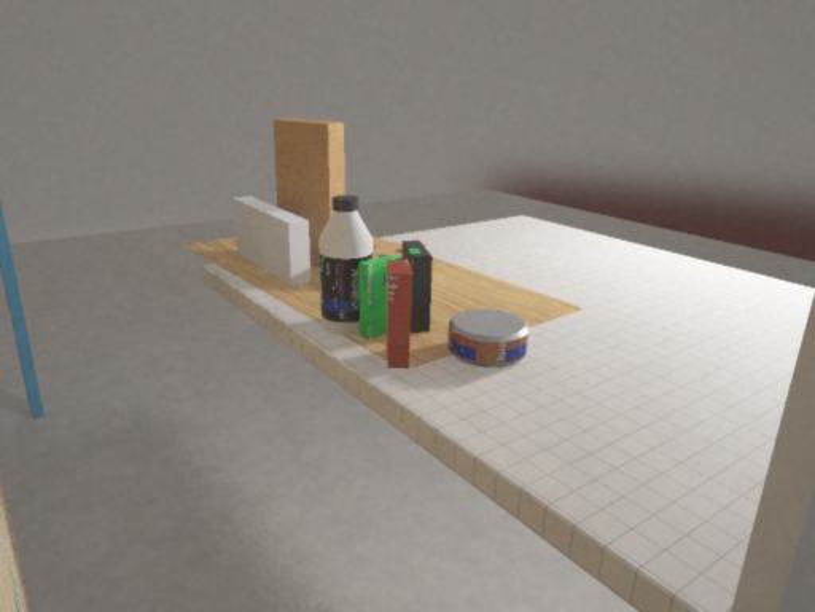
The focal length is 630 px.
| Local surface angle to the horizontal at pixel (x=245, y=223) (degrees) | 90° |
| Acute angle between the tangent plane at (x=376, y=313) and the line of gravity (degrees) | 0° |
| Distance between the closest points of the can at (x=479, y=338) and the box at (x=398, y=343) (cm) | 4.5 cm |
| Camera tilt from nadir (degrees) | 70° |
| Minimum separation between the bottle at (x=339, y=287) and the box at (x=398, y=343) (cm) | 5.4 cm |
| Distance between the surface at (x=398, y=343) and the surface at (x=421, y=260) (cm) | 11.3 cm |
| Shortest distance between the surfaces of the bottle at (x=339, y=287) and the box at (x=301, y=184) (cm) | 19.2 cm |
